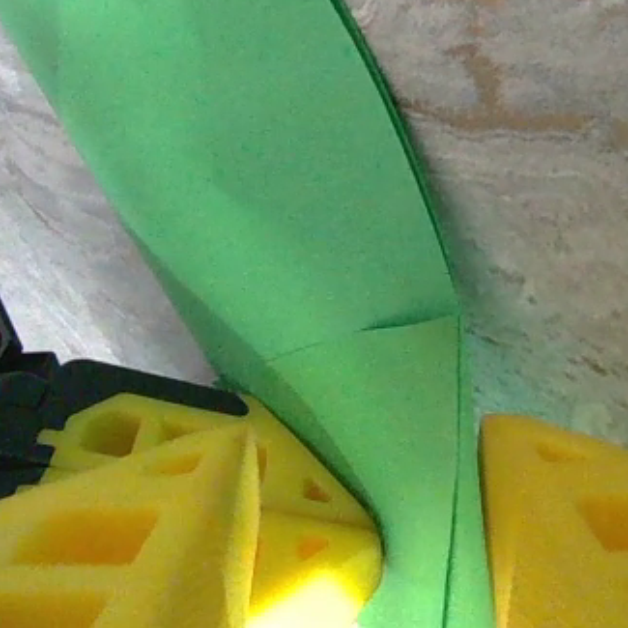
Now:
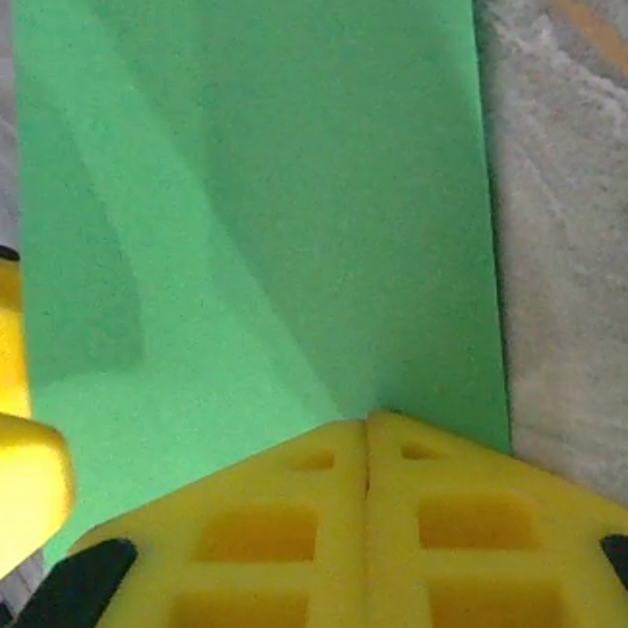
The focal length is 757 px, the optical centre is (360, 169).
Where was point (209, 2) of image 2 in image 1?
out of view
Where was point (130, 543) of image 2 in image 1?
on the gripper
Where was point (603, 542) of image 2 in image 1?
on the gripper
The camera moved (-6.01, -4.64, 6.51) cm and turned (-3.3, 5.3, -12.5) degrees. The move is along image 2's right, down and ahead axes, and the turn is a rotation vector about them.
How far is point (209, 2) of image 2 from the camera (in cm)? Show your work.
Same point in image 1: out of view, so can't triangulate
Estimated depth ≈ 9.7 cm
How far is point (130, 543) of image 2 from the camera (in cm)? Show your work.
Same point in image 1: it moves with the camera, so can't triangulate
Estimated depth ≈ 6.4 cm
